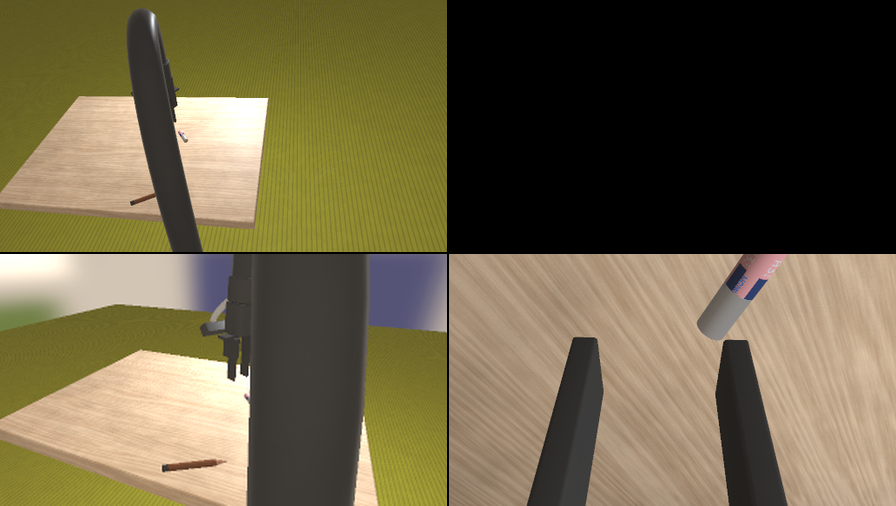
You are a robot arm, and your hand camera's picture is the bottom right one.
Q: How much do the fingers need to go left or right to get in line with the battery in centimetres?
A: Right 3 centimetres
Q: How far must you still advance to be level with the battery in centimetres?
A: About 6 centimetres
